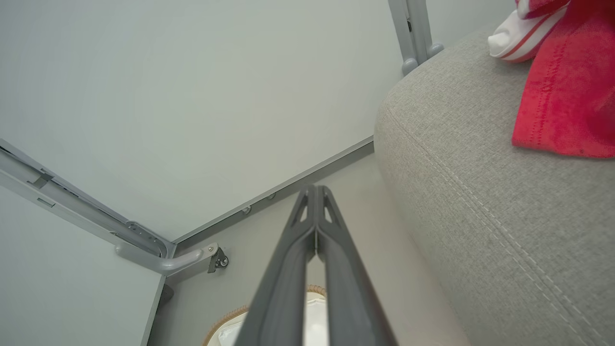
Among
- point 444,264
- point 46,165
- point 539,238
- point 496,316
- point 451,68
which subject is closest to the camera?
point 539,238

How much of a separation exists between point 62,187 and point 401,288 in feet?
3.003

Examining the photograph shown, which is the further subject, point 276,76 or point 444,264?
point 276,76

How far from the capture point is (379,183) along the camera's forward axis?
66.9cm

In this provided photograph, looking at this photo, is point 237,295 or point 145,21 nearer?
point 145,21

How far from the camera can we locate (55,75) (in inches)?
18.89

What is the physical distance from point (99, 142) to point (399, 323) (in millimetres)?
808

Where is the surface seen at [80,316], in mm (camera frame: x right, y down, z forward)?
(-515, 330, 506)

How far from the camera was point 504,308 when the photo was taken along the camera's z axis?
166mm

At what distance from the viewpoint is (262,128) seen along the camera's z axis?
639 millimetres

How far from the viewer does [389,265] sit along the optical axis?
51.0 centimetres

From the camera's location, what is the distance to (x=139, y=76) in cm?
51.5

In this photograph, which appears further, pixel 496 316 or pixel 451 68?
pixel 451 68

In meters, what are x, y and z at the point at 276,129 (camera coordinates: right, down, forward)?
(-0.082, -0.116, 0.647)

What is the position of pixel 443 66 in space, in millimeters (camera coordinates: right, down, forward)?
(176, -135, 298)

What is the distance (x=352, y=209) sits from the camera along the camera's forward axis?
2.154ft

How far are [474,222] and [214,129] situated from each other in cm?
59.5

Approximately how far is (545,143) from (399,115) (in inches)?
6.67

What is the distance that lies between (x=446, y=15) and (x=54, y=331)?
110.5cm

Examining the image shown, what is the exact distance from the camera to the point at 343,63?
569 mm

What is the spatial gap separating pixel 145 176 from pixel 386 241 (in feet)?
2.222

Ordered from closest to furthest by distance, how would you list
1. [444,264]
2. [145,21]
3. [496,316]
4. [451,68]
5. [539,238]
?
[539,238]
[496,316]
[444,264]
[451,68]
[145,21]

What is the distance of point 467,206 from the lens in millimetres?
200
